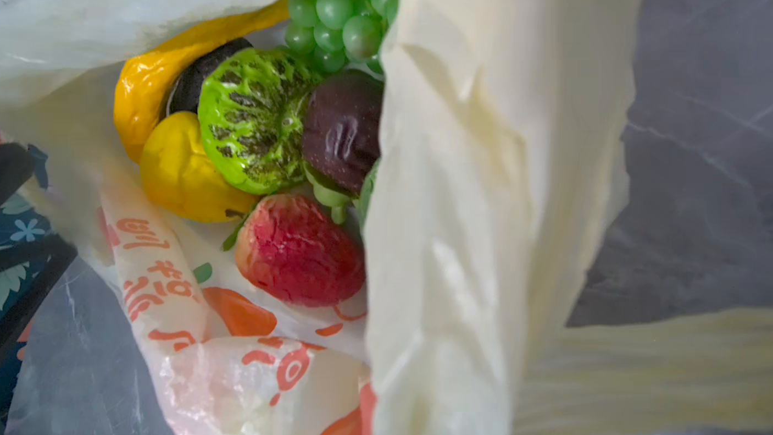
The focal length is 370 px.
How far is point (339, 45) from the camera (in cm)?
18.9
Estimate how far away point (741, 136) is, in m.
0.133
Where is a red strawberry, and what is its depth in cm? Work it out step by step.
Position in the image: (297, 256)
Edge pixels: (247, 220), (358, 290)
Size in the image = sqrt((358 - 247)**2 + (290 - 220)**2) = 131 px
True size ~ 6.5 cm
Distance = focal length * true size / size in the image = 370 * 6.5 / 131 = 18.4 cm
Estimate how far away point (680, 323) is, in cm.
13.2
